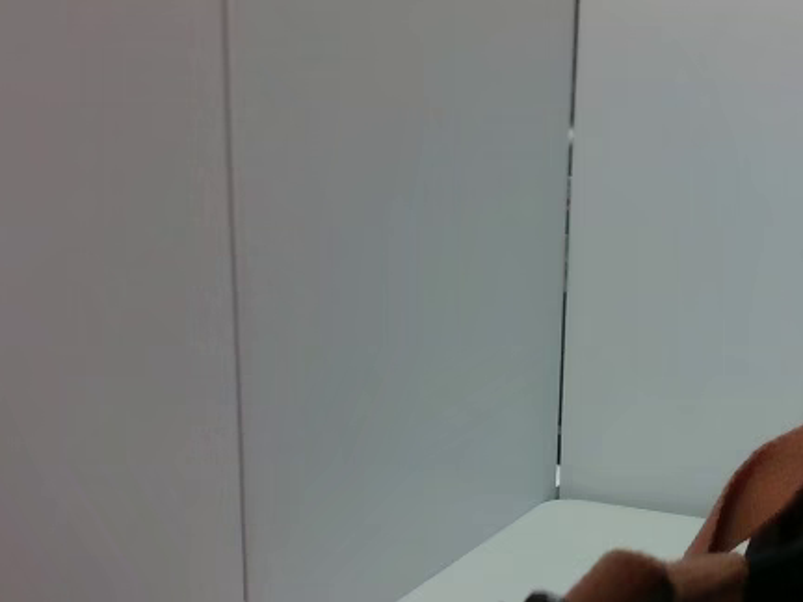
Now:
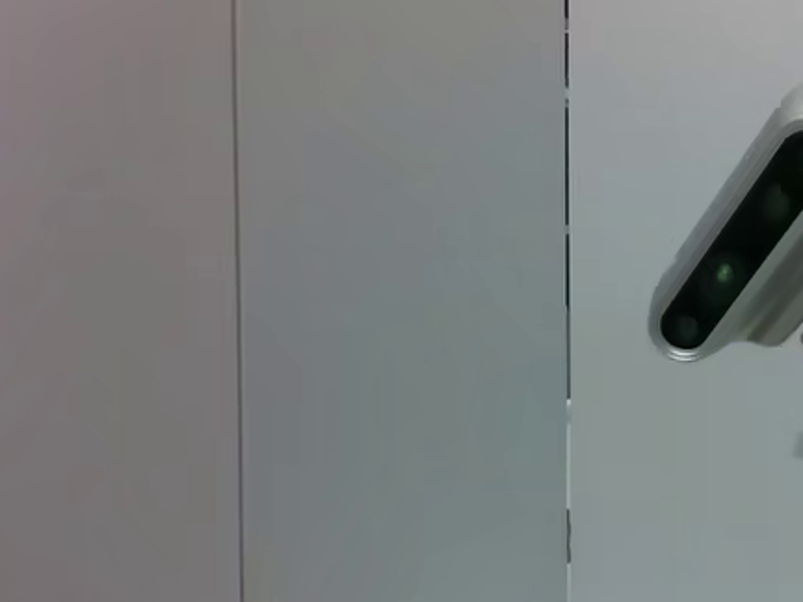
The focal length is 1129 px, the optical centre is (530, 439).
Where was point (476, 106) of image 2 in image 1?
out of view
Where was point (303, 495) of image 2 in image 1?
[298, 191]
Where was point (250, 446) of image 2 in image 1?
[240, 131]
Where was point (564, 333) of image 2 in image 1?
[573, 32]
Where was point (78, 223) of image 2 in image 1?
out of view
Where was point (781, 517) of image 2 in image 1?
[795, 245]
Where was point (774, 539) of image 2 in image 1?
[784, 268]
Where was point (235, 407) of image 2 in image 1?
[223, 83]
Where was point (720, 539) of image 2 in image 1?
[728, 267]
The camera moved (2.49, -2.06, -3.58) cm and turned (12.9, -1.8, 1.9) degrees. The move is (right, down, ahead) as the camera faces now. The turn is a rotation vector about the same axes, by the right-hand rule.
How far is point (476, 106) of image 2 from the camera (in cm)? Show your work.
In image 1: out of view, so can't triangulate
Estimated depth ≈ 79.8 cm
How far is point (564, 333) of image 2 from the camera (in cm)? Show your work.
In image 1: (573, 32)
Lens distortion: small
With the camera's turn undone = (573, 32) rotated by (-12.9, 1.8, -1.9) degrees = (597, 300)
Disparity in x = 597 - 564 = 33 px
Pixels from centre = 597 - 530 = 67 px
Depth = (focal length * move right - pixels from centre * move ahead) / disparity = (1129 * 2.49 - 67 * (-3.58)) / 33 = (2811.21 - (-239.86)) / 33 = 3051.07 / 33 = 92.5 cm
